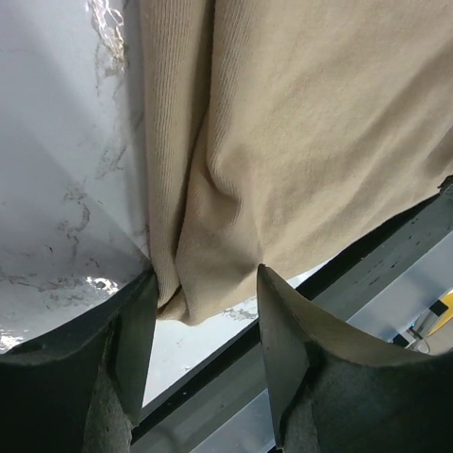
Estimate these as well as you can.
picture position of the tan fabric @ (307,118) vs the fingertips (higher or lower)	Higher
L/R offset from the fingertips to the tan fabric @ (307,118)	Right by 1.5 inches
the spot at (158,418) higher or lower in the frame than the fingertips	Lower
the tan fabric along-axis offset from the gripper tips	1.3 inches
